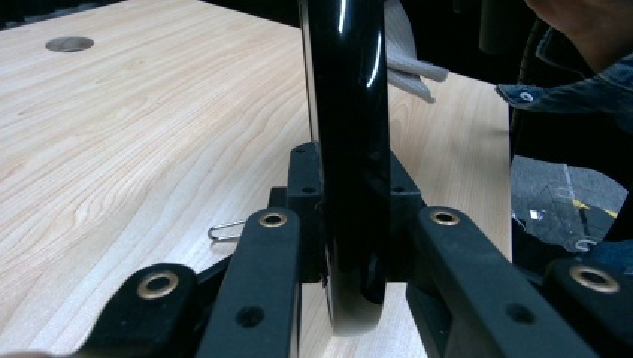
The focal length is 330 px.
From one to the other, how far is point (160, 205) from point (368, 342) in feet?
0.541

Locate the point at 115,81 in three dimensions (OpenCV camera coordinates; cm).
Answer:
(-21.4, -10.5, 34.3)

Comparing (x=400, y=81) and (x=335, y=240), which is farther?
(x=400, y=81)

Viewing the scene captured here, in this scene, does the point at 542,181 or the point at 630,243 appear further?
the point at 542,181

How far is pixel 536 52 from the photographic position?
0.258 metres

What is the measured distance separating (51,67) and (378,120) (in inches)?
16.73

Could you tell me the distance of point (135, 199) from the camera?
0.756ft

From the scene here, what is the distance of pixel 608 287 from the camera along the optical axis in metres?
0.059

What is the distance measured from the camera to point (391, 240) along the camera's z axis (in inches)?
3.44

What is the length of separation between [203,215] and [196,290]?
176 millimetres

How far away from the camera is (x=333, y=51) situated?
0.061m

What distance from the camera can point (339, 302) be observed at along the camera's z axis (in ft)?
0.257

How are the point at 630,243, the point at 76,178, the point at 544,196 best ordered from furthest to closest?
the point at 544,196
the point at 630,243
the point at 76,178

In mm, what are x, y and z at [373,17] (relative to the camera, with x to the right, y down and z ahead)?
(11, -30, 61)

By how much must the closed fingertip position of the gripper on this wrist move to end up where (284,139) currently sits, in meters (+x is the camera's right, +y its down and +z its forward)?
(-0.034, -0.032, 0.194)

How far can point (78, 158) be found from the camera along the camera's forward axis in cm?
25.3

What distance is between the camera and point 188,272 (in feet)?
0.206

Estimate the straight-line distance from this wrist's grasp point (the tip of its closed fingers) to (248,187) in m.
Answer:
0.156

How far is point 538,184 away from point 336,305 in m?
1.419

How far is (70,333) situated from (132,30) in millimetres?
418

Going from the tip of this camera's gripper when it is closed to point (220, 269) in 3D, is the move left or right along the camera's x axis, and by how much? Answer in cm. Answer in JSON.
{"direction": "left", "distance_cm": 2.7}

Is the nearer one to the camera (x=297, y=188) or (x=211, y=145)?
(x=297, y=188)

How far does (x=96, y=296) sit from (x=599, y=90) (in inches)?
13.28

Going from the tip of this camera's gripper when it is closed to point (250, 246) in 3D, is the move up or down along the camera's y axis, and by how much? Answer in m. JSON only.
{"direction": "down", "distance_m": 0.019}

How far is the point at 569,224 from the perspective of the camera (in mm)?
1087

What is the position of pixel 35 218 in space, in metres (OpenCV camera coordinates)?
(-0.183, 0.026, 0.209)

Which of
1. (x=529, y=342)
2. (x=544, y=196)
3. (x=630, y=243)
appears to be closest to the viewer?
(x=529, y=342)
